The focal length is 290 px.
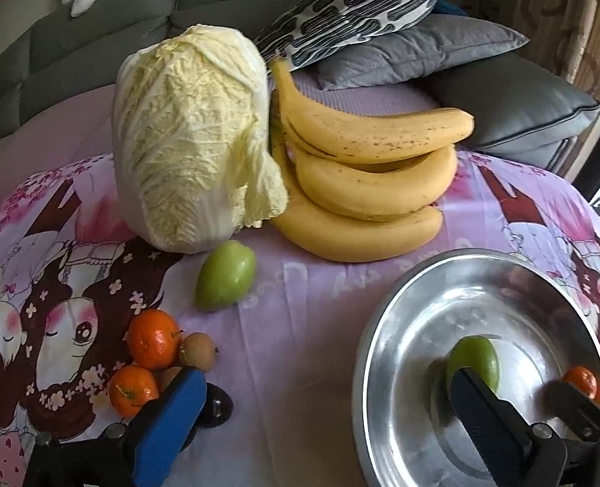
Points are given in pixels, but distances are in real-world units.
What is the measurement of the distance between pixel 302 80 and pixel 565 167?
22.34 inches

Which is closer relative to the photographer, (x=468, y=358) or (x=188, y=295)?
(x=468, y=358)

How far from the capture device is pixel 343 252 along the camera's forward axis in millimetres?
223

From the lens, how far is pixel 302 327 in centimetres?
19.4

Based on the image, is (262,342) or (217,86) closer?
(217,86)

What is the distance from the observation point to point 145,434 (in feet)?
0.192

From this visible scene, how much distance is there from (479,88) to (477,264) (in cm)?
39.5

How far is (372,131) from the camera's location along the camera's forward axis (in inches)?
7.60

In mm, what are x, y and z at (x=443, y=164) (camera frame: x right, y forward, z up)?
(124, 229, 73)

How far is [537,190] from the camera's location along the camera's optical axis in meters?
0.329

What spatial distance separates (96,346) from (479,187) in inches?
17.23

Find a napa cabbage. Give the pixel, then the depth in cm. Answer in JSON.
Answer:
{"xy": [190, 140], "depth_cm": 13.9}

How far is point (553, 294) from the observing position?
7.11 inches

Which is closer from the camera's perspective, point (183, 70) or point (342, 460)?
point (183, 70)

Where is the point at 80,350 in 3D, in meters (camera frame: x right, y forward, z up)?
(-0.181, 0.175, -0.076)

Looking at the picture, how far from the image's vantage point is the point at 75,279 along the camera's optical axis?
8.42 inches

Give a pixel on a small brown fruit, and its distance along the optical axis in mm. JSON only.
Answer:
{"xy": [198, 350], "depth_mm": 167}

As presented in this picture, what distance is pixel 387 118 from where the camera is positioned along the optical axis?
0.652 feet

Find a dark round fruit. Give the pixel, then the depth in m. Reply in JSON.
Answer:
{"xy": [218, 409], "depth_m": 0.144}

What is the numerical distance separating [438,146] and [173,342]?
24.9 cm
